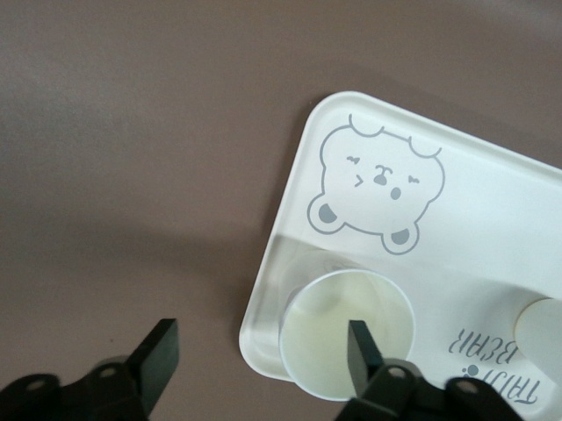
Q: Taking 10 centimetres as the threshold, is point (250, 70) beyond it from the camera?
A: yes
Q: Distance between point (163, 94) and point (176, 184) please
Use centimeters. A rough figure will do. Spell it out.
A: six centimetres
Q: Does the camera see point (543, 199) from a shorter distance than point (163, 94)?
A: no
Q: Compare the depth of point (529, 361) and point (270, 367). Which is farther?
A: point (529, 361)
